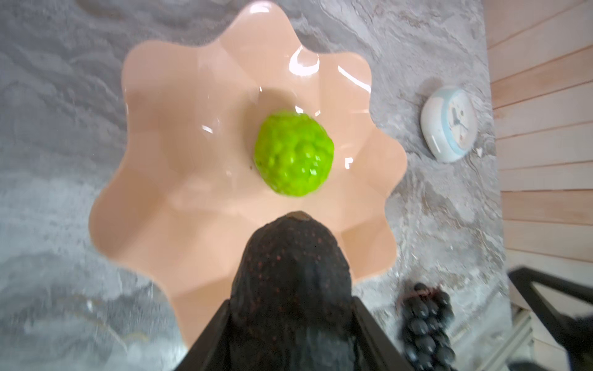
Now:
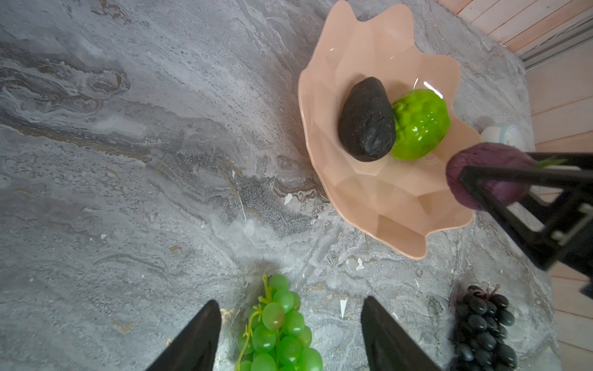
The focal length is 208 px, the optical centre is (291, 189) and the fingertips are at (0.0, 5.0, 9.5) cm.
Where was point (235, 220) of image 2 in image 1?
[111, 355]
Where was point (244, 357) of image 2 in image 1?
out of view
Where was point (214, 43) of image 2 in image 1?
out of view
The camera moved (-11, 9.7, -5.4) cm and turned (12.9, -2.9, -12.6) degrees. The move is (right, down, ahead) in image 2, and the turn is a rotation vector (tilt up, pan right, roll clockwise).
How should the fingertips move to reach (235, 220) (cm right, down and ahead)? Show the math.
Match in image 1: (111, 355)
Lens distortion: small
Corrected for the turn = (111, 355) rotated by (-12.9, 2.9, 12.6) degrees = (52, 382)
Parallax in x = 52 - 235 = -183 px
Pixels from centre = 52 - 291 = -239 px
Depth = (focal length · move right - pixels from centre · move ahead) / parallax = (208 · (-11) - (-239) · (-5.4)) / (-183) = (-2288 - 1290.6) / (-183) = -3578.6 / (-183) = 19.6 cm
Right of the camera ≈ -5.2 cm
Down from the camera ≈ 2.7 cm
Offset = (right, down, depth) - fingertips = (-5.2, 2.7, 19.6) - (0.0, 5.0, 9.5) = (-5.2, -2.3, 10.1) cm
Between the fingers? no
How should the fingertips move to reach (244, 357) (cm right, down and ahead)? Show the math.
Match in image 1: out of view, so can't triangulate
Depth ≈ 16.9 cm
Right of the camera ≈ -3.8 cm
Down from the camera ≈ 12.8 cm
Offset = (right, down, depth) - fingertips = (-3.8, 12.8, 16.9) - (0.0, 5.0, 9.5) = (-3.8, 7.8, 7.4) cm
Between the fingers? no
